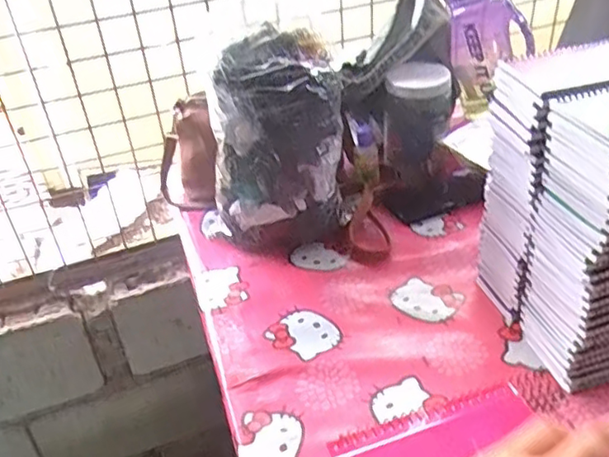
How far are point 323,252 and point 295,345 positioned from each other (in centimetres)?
16.8

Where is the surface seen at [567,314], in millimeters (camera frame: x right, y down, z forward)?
(252, 83, 595)

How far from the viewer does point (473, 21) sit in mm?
1038

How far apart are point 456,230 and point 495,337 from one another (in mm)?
204

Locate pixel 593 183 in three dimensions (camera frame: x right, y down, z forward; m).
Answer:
(0.240, -0.037, 0.516)

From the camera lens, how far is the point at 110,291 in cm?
110.9

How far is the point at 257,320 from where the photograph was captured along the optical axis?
0.750m

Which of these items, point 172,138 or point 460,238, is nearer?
point 460,238

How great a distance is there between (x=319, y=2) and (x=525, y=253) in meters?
0.565

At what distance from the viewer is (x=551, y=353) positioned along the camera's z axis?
63.8 cm

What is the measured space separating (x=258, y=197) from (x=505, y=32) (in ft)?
1.835

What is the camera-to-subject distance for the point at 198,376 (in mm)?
1211

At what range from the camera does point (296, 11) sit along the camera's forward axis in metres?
1.002

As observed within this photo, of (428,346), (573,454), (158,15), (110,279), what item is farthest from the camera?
(110,279)

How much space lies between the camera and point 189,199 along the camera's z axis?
94.6 centimetres

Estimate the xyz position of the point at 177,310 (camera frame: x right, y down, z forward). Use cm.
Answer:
(-24.5, 15.9, 120.1)

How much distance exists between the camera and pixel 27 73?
844 millimetres

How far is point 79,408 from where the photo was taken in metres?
1.157

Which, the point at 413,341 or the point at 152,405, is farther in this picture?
the point at 152,405

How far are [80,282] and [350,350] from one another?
60.4 cm

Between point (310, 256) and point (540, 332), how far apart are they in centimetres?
30.6

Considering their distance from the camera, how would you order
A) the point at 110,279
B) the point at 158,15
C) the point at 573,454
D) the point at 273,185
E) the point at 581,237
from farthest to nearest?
the point at 110,279
the point at 158,15
the point at 273,185
the point at 581,237
the point at 573,454

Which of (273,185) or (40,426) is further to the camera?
(40,426)
